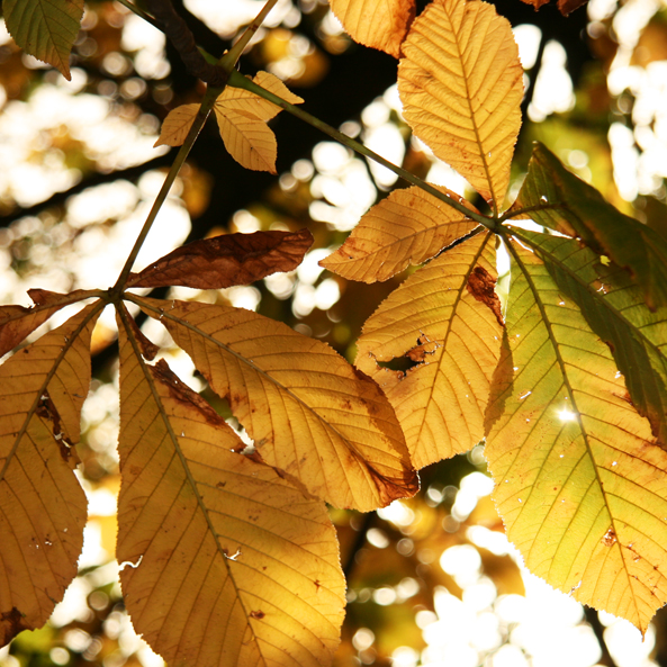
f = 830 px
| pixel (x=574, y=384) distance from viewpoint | 28 centimeters |
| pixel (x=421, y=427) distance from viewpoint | 30 centimeters |
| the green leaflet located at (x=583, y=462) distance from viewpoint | 28 centimeters |
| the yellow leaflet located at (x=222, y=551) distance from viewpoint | 27 centimeters |
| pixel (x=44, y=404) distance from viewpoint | 29 centimeters |
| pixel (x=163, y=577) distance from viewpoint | 27 centimeters |
